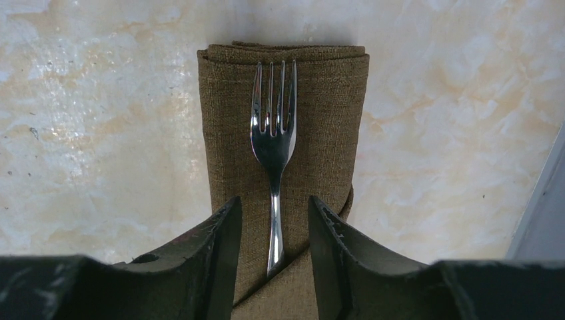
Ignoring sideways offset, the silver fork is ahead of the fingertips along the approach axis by 1.0 in.
